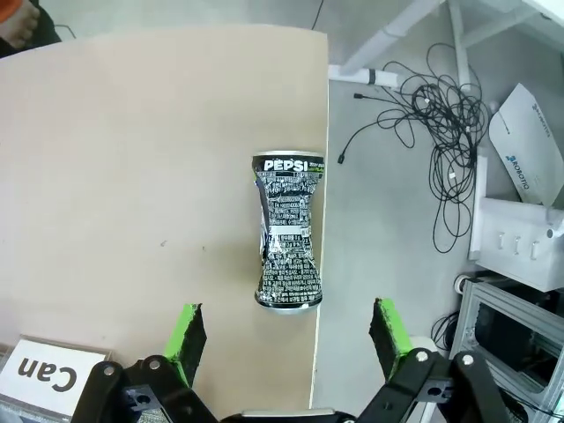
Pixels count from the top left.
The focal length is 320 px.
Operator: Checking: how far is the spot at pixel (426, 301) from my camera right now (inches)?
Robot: About 50.3 inches.
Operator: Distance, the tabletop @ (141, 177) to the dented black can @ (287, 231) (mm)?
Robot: approx 126 millimeters
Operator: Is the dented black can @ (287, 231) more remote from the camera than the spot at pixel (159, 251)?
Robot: Nope.
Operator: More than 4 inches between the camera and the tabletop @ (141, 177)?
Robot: Yep.
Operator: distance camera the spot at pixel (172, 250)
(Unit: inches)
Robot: 9.7 inches from the camera.
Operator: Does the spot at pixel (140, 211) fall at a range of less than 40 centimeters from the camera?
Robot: Yep.
